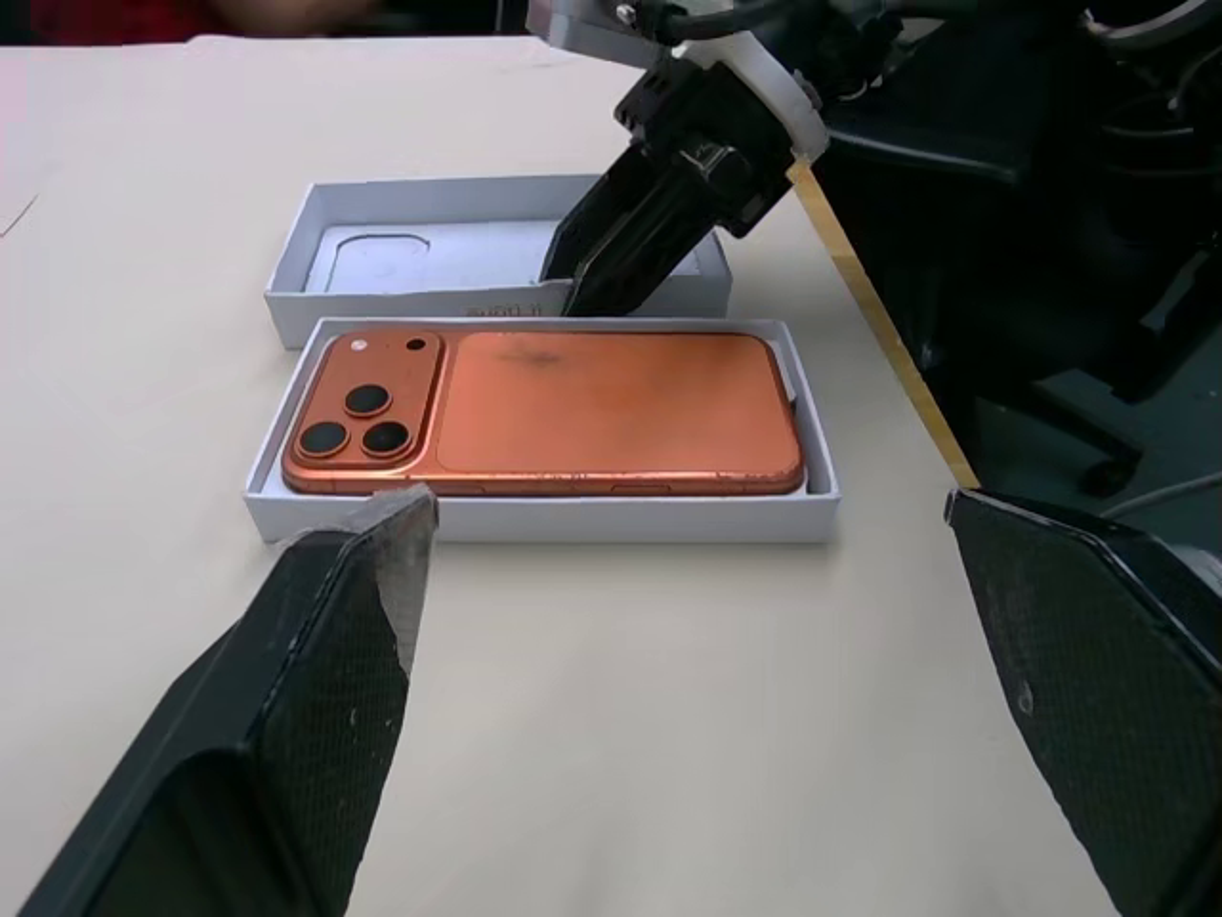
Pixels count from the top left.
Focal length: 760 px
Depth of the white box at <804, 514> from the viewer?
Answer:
22.0 centimetres
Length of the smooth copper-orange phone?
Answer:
15.7 centimetres
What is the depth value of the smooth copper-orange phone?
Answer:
23.9 centimetres
